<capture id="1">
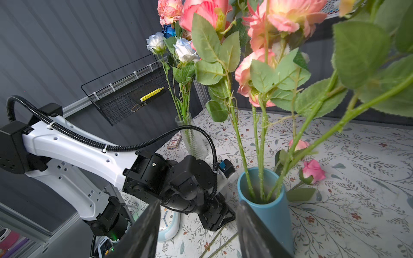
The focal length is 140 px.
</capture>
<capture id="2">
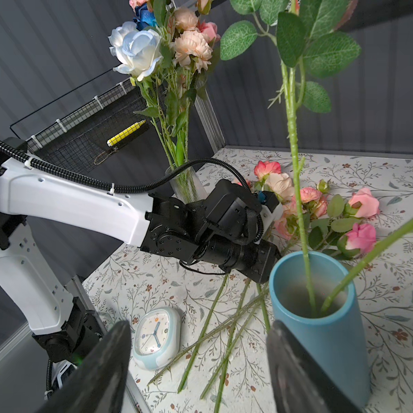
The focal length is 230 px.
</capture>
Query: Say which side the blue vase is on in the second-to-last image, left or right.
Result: right
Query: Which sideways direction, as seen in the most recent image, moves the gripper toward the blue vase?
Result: right
